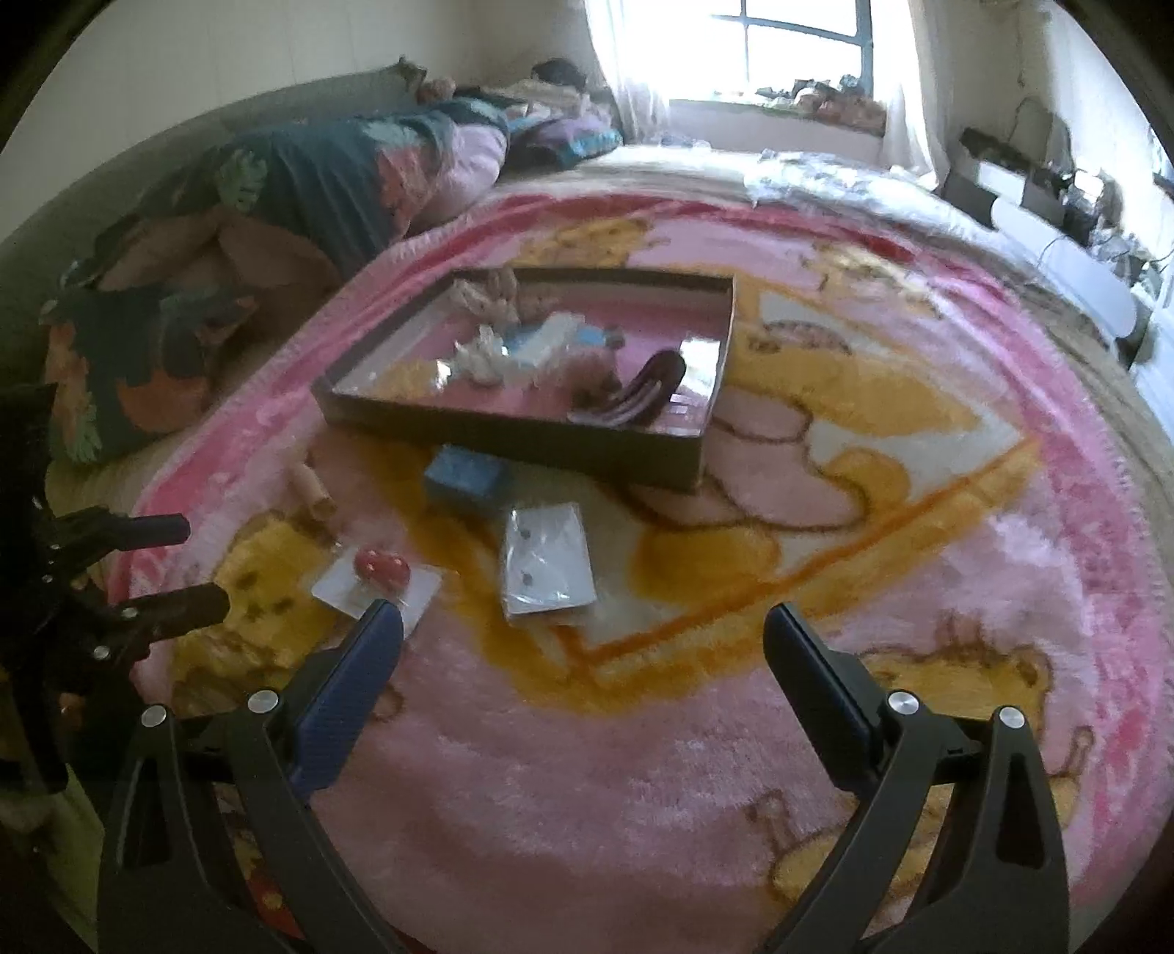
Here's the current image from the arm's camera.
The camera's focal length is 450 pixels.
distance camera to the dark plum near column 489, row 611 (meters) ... Dark plum not visible.
can see the small blue box ... Yes.
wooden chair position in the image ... Not found.
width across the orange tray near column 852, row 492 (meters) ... Orange tray not visible.
pixel of the bag ... column 547, row 565
